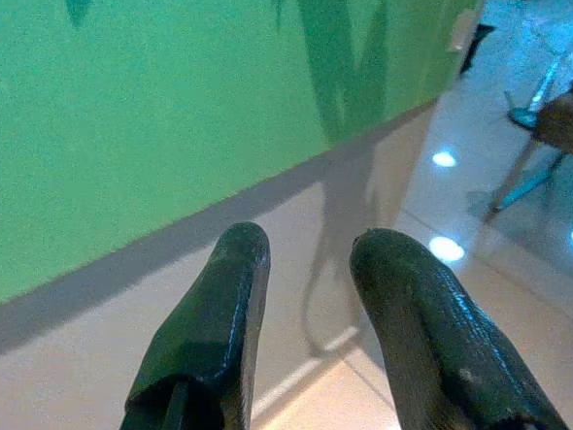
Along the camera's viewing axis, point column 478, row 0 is 43.8 cm out.
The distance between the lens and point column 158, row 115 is 23.9 cm.
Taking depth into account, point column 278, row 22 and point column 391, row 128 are 25.6 cm apart.
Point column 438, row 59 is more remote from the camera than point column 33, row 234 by 22.2 cm.
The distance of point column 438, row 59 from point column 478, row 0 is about 7.6 cm.
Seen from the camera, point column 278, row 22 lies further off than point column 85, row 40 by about 7.6 cm.
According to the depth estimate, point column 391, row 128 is 48.3 cm from the camera.
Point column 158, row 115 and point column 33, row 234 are 10.0 cm apart.
